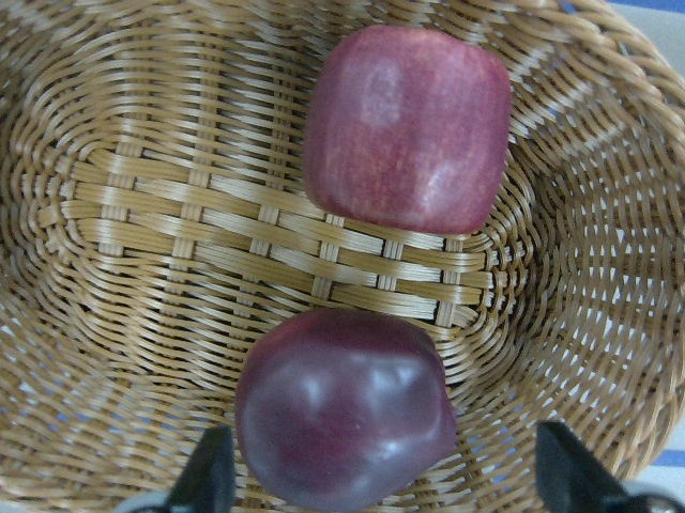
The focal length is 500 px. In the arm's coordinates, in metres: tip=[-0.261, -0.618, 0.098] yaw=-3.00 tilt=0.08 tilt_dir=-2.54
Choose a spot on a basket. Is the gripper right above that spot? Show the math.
Basket: at (165, 235)
Where the gripper would land: (378, 427)
Offset right in the image ≈ -0.088 m
Offset up in the image ≈ 0.065 m
Image right, in the arm's axes = (cos(yaw), sin(yaw)) = (cos(-3.00), sin(-3.00)) = (-0.990, -0.141)
Image up, in the arm's axes = (-sin(yaw), cos(yaw)) = (0.141, -0.990)
Move = offset right × image right + offset up × image up = -0.088 × (-0.990, -0.141) + 0.065 × (0.141, -0.990) = (0.096, -0.052) m
New position = tip + move = (-0.261, -0.618) + (0.096, -0.052) = (-0.165, -0.670) m
Length of the move = √(0.096² + (-0.052)²) = 0.109 m
Lined up (within 0.02 m)? 0.109 ≥ 0.02, so no
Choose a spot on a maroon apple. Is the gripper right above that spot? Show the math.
Maroon apple: at (408, 127)
Where the gripper would land: (378, 427)
Offset right in the image ≈ 0.012 m
Offset up in the image ≈ 0.098 m
Image right, in the arm's axes = (cos(yaw), sin(yaw)) = (cos(-3.00), sin(-3.00)) = (-0.990, -0.141)
Image up, in the arm's axes = (-sin(yaw), cos(yaw)) = (0.141, -0.990)
Move = offset right × image right + offset up × image up = 0.012 × (-0.990, -0.141) + 0.098 × (0.141, -0.990) = (0.002, -0.099) m
New position = tip + move = (-0.261, -0.618) + (0.002, -0.099) = (-0.259, -0.717) m
Length of the move = √(0.002² + (-0.099)²) = 0.099 m
Lined up (within 0.02 m)? 0.099 ≥ 0.02, so no
